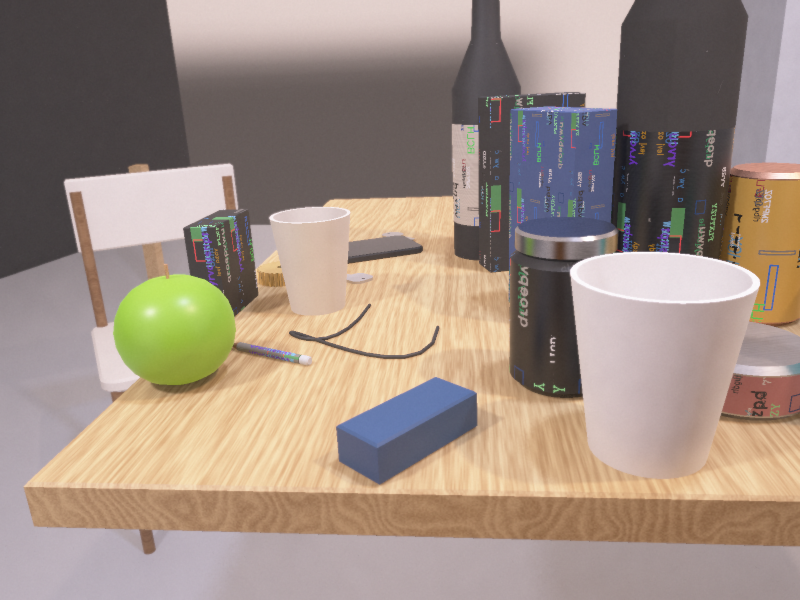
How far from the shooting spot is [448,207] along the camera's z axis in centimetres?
105.5

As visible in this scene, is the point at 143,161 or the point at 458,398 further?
the point at 143,161

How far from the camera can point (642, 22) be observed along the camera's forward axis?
0.475 m

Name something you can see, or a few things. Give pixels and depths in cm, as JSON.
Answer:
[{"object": "jar", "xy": [550, 300], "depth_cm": 40.2}, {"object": "cup", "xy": [657, 355], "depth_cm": 30.8}]

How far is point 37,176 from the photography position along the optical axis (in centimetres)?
420.7

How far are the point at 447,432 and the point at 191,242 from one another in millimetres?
309

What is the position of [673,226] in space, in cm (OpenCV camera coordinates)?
(20.9, -5.6, 50.2)

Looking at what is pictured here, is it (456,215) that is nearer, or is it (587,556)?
(456,215)

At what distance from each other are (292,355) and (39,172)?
4.428 meters

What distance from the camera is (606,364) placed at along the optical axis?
327mm

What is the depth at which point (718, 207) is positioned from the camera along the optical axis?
19.86 inches

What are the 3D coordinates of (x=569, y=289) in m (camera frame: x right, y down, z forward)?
(0.102, -0.006, 0.396)

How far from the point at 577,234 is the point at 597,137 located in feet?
0.433

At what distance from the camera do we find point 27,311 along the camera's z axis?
3374mm

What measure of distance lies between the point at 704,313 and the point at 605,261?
0.276ft

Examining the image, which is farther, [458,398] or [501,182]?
[501,182]

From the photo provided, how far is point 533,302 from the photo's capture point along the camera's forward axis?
16.12 inches

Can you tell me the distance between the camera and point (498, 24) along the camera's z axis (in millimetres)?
692
